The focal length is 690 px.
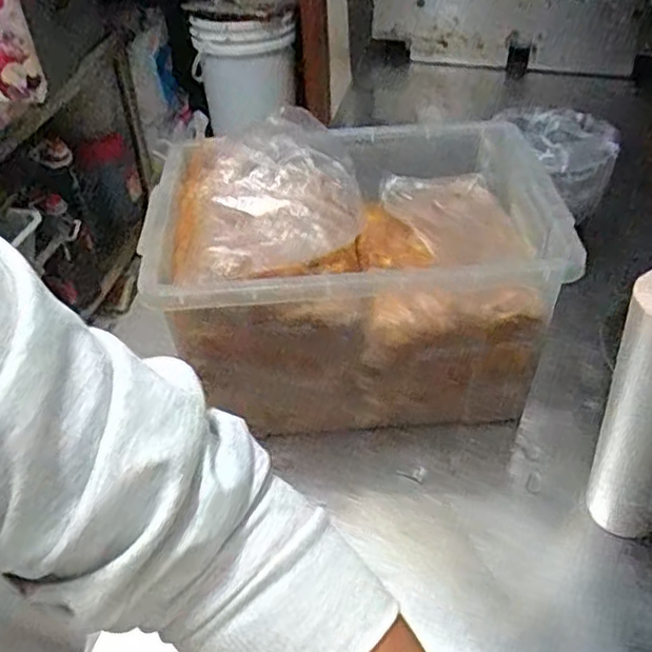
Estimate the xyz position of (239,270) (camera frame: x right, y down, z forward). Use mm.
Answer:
(-78, -51, 630)

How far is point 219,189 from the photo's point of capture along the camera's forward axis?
74.2 centimetres

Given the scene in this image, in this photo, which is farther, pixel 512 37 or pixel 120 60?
pixel 120 60

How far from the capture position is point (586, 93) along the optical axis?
5.330ft

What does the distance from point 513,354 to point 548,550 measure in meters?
0.203

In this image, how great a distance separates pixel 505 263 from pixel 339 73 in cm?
161.7

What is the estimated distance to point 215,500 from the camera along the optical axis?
0.892 ft

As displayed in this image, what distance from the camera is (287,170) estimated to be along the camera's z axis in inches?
29.54

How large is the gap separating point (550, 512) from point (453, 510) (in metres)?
0.105

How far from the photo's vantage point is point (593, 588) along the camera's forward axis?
0.657 metres

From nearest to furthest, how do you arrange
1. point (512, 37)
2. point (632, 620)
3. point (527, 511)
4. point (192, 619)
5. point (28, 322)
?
1. point (28, 322)
2. point (192, 619)
3. point (632, 620)
4. point (527, 511)
5. point (512, 37)

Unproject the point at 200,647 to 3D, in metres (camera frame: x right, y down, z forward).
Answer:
(-0.053, 0.137, 0.289)

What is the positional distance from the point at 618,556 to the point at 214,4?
198.9 cm

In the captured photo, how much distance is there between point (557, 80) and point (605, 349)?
3.491 ft

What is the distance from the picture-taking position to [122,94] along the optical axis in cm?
222.4

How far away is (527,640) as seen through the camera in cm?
62.4

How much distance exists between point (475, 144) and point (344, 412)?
41.6 cm

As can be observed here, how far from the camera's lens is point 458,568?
669 mm

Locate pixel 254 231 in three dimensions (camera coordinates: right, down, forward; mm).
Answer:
(-70, -93, 681)

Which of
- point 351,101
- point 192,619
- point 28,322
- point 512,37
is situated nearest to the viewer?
point 28,322

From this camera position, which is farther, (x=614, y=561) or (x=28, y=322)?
(x=614, y=561)

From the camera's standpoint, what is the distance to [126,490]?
0.248 metres

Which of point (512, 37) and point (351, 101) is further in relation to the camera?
point (351, 101)
